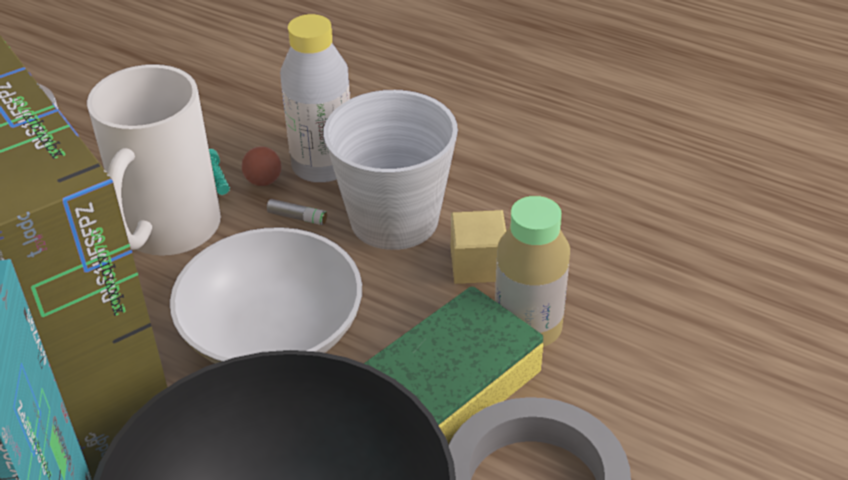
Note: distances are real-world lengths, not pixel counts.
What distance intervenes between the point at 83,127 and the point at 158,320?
0.769 feet

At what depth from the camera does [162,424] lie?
2.018 feet

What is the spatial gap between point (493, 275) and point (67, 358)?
0.299 meters

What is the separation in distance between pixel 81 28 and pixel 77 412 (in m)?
0.510

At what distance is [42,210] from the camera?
1.725ft

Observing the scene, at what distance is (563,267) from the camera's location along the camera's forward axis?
27.26 inches

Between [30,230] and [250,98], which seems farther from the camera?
[250,98]

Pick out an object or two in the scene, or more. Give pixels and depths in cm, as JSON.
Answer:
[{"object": "sponge", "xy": [463, 358], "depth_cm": 68.2}, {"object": "bottle", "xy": [312, 94], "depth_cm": 80.1}]

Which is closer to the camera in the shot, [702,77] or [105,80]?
[105,80]

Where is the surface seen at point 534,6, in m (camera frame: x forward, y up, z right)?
(1.035, 0.214, 0.101)

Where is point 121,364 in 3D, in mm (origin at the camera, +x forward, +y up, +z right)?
(613, -68, -164)

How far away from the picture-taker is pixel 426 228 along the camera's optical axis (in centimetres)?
79.7

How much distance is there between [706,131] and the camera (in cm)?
89.6

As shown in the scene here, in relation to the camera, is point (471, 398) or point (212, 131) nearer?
point (471, 398)

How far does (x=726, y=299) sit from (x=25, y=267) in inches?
17.86

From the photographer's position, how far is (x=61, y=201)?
529mm

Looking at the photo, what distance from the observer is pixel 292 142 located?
0.843 m

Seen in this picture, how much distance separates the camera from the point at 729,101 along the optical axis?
925 mm
